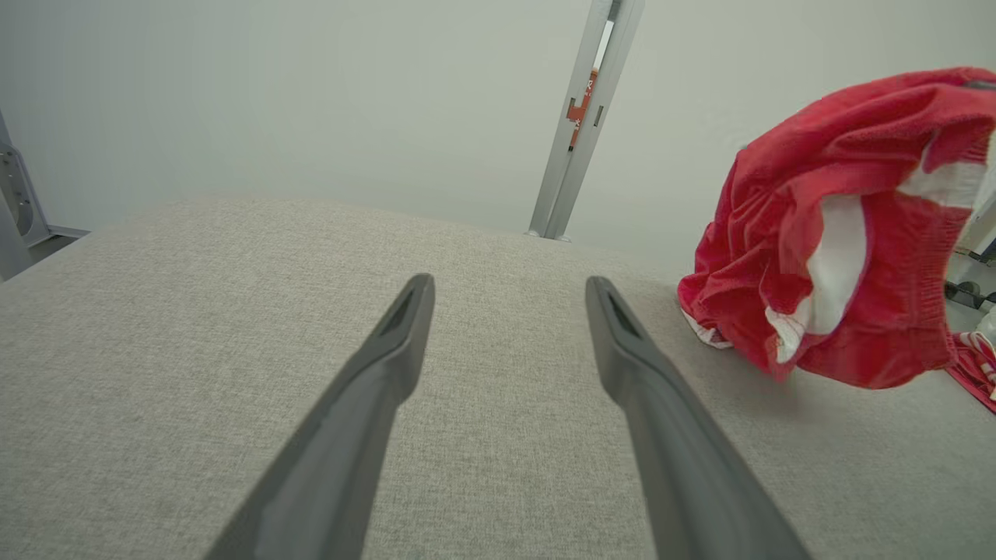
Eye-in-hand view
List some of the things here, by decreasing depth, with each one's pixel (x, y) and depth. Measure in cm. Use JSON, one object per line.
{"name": "metal profile post", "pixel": [560, 155], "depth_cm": 69.9}
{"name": "metal profile post", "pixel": [618, 46], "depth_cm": 61.2}
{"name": "red and white cloth", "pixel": [828, 245], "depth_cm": 19.1}

